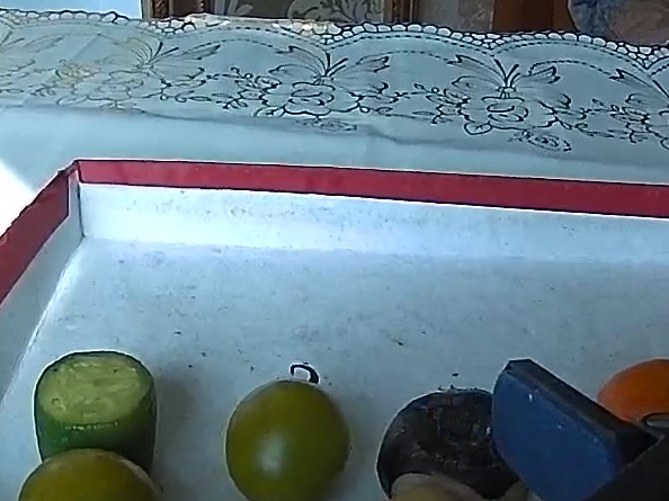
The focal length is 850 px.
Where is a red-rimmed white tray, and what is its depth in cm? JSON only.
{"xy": [402, 284], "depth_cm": 31.2}
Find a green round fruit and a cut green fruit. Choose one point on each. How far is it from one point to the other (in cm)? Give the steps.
Green round fruit: at (283, 437), depth ≈ 20.2 cm
Cut green fruit: at (96, 401), depth ≈ 21.3 cm
Gap across the image ≈ 4.9 cm
Depth gap = 21.3 − 20.2 = 1.1 cm
Distance = √(gap across the image² + depth gap²) = √(4.9² + 1.1²) = 5.0 cm
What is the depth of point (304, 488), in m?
0.202
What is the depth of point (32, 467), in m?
0.226
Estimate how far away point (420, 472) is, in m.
0.197
